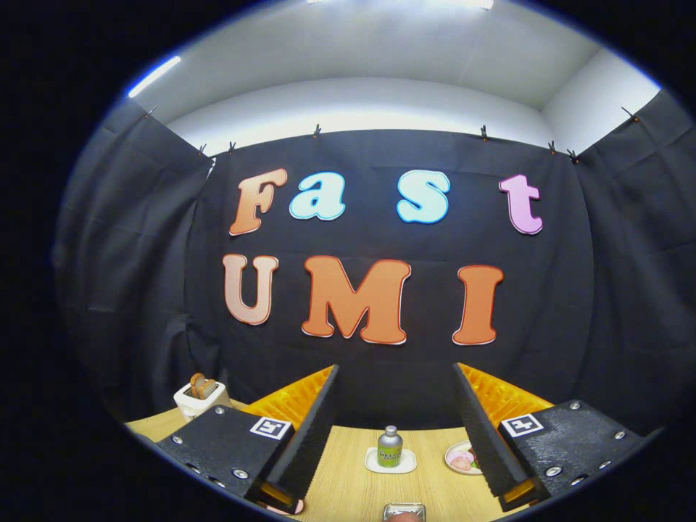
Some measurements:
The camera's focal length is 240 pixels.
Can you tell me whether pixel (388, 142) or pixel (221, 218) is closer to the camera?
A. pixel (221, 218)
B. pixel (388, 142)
B. pixel (388, 142)
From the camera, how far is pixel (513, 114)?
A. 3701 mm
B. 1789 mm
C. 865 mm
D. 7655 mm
C. 865 mm
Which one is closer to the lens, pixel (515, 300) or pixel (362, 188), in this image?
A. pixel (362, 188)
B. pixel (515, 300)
B. pixel (515, 300)
